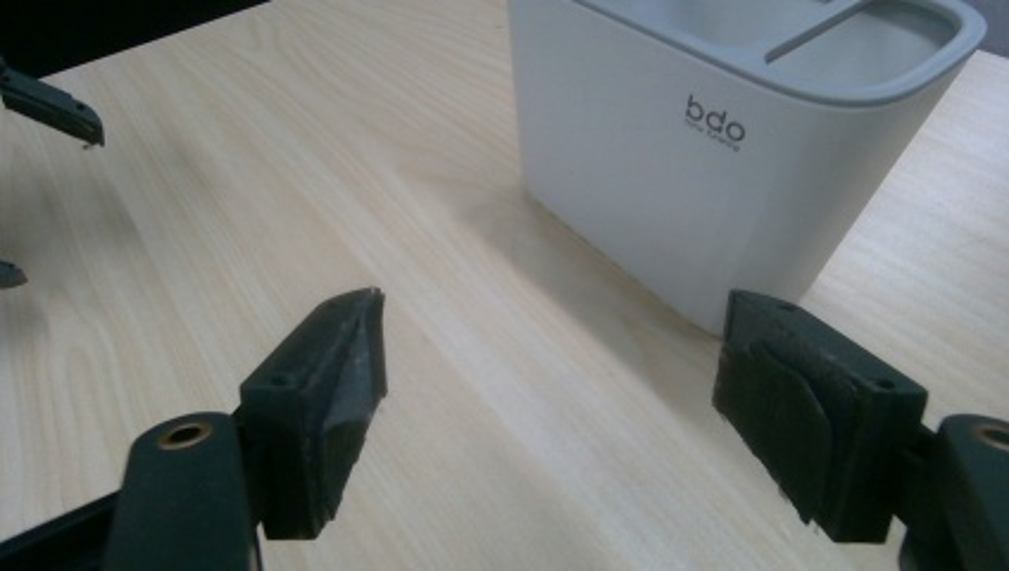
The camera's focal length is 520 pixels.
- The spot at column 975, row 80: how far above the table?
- Relative to the table, the height of the spot at column 975, row 80 is 0.0 cm.
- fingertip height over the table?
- The tool tip's height over the table is 9.4 cm.
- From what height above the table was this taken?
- The camera is 18.7 cm above the table.
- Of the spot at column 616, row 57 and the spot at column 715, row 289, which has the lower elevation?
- The one that's lower is the spot at column 715, row 289.
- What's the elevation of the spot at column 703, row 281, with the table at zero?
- Relative to the table, the height of the spot at column 703, row 281 is 3.1 cm.
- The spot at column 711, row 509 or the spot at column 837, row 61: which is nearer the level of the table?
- The one that's lower is the spot at column 711, row 509.
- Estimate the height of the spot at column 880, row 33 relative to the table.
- Measured up from the table, the spot at column 880, row 33 is at 10.1 cm.
